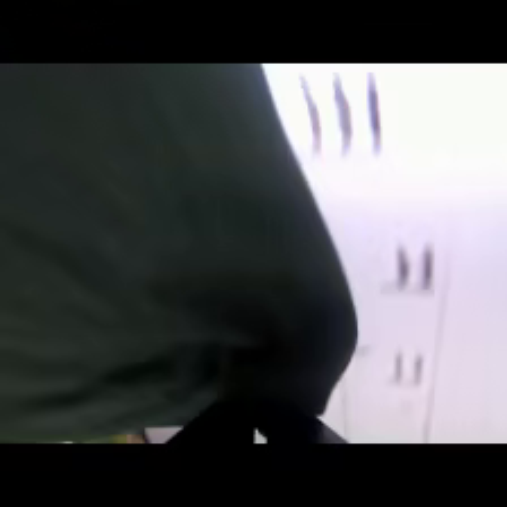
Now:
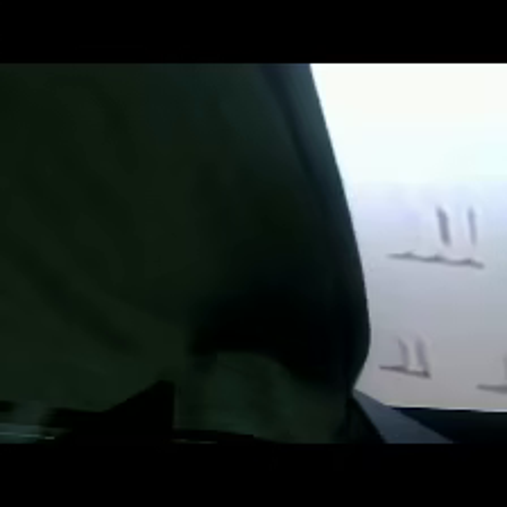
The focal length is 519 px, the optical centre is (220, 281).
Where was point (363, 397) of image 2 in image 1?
on the gripper
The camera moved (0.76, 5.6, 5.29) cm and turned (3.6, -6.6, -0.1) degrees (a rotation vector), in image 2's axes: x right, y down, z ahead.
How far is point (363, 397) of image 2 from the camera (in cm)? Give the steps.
In image 1: it moves with the camera, so can't triangulate
Estimated depth ≈ 14.5 cm
